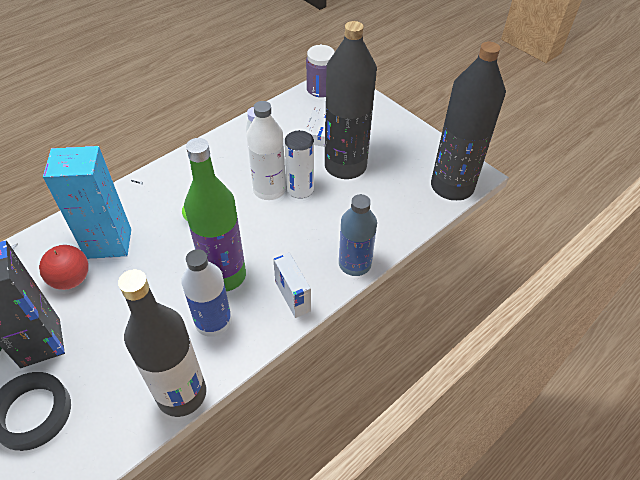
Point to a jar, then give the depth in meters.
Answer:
(317, 69), 1.249 meters

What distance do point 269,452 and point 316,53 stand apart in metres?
0.960

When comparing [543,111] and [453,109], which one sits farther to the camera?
[543,111]

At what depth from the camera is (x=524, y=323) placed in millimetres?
499

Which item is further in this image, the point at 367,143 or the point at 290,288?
the point at 367,143

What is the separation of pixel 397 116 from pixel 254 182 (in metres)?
0.386

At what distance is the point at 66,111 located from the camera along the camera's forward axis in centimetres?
223.0

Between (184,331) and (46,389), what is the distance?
0.305 meters

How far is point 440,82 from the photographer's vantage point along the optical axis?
93.17 inches

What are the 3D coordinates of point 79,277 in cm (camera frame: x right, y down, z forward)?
(-40.1, 6.3, 95.5)

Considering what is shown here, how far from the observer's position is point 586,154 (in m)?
2.106

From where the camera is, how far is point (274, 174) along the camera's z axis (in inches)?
41.93

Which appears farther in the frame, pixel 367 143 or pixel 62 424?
pixel 367 143

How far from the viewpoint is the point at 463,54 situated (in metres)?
2.491

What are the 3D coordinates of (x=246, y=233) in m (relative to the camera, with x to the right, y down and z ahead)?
(-0.136, -0.012, 1.063)

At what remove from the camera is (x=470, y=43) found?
2544 millimetres

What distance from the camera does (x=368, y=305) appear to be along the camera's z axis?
66.72 inches

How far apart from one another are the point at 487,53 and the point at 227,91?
1.586 m
